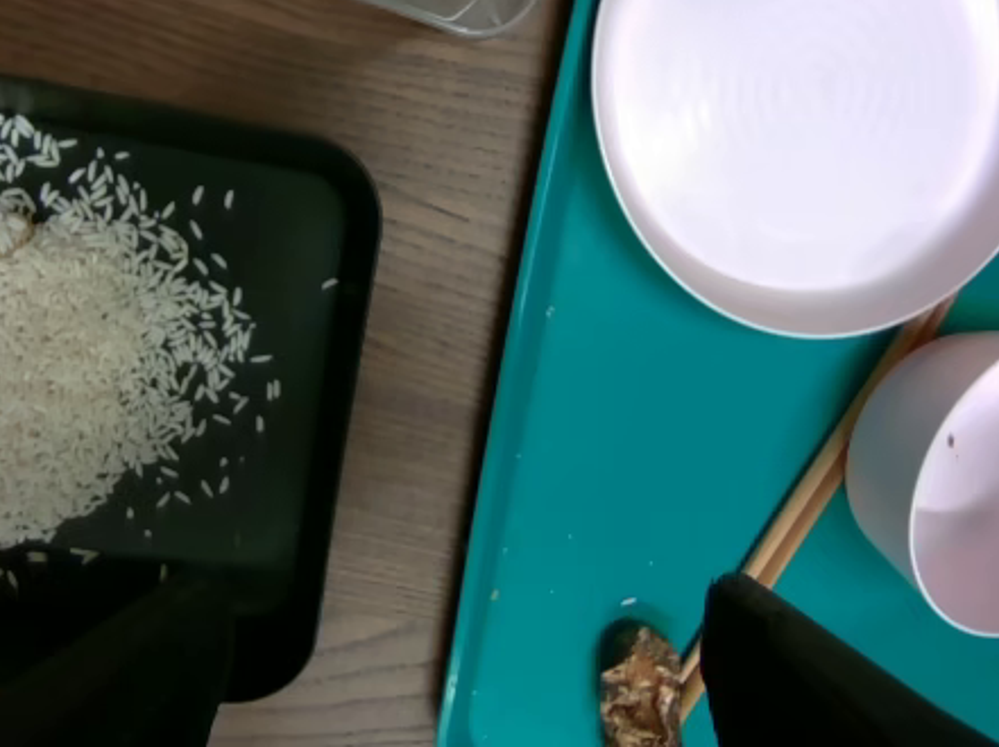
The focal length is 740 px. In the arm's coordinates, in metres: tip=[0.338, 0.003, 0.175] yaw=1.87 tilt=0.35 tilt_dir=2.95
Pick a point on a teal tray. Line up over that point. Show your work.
Teal tray: pixel (667, 410)
Where the gripper would land: (384, 361)
Gap right in the image ≈ 0.111 m
Gap up in the image ≈ -0.021 m
Image right, in the arm's axes = (cos(yaw), sin(yaw)) = (cos(1.87), sin(1.87)) = (-0.295, 0.956)
Image up, in the arm's axes = (-sin(yaw), cos(yaw)) = (-0.956, -0.295)
Move = gap right × image right + gap up × image up = 0.111 × (-0.295, 0.956) + (-0.021) × (-0.956, -0.295) = (-0.013, 0.112) m
Target = tip + move = (0.338, 0.003) + (-0.013, 0.112) = (0.325, 0.115) m
Distance to move = √((-0.013)² + 0.112²) = 0.113 m
Lined up before the move (within 0.02 m)? 0.113 ≥ 0.02, so no
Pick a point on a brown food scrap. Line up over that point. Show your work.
Brown food scrap: pixel (637, 682)
Where the gripper would land: (384, 361)
Gap right in the image ≈ 0.099 m
Gap up in the image ≈ -0.129 m
Image right, in the arm's axes = (cos(yaw), sin(yaw)) = (cos(1.87), sin(1.87)) = (-0.295, 0.956)
Image up, in the arm's axes = (-sin(yaw), cos(yaw)) = (-0.956, -0.295)
Move = gap right × image right + gap up × image up = 0.099 × (-0.295, 0.956) + (-0.129) × (-0.956, -0.295) = (0.094, 0.133) m
Target = tip + move = (0.338, 0.003) + (0.094, 0.133) = (0.432, 0.136) m
Distance to move = √(0.094² + 0.133²) = 0.163 m
Lined up before the move (within 0.02 m)? 0.163 ≥ 0.02, so no
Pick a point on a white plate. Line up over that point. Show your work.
White plate: pixel (834, 69)
Where the gripper would land: (384, 361)
Gap right in the image ≈ 0.169 m
Gap up in the image ≈ 0.111 m
Image right, in the arm's axes = (cos(yaw), sin(yaw)) = (cos(1.87), sin(1.87)) = (-0.295, 0.956)
Image up, in the arm's axes = (-sin(yaw), cos(yaw)) = (-0.956, -0.295)
Move = gap right × image right + gap up × image up = 0.169 × (-0.295, 0.956) + 0.111 × (-0.956, -0.295) = (-0.156, 0.129) m
Target = tip + move = (0.338, 0.003) + (-0.156, 0.129) = (0.182, 0.132) m
Distance to move = √((-0.156)² + 0.129²) = 0.202 m
Lined up before the move (within 0.02 m)? 0.202 ≥ 0.02, so no
